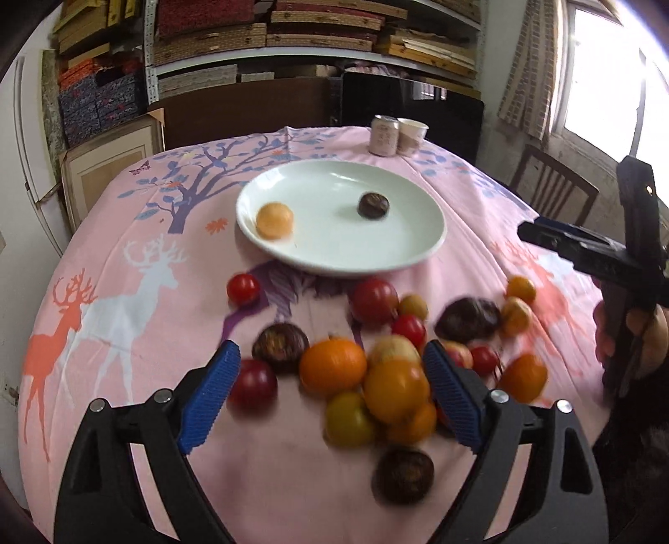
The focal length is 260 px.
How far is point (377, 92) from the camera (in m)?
1.024
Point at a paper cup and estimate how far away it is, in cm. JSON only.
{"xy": [412, 131], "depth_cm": 49.7}
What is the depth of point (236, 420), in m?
0.151
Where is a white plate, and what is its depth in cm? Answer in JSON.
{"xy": [330, 240], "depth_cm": 28.9}
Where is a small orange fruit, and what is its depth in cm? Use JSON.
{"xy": [333, 367], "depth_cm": 15.1}
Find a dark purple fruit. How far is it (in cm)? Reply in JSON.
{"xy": [279, 344], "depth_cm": 17.9}
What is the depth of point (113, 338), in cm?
17.3
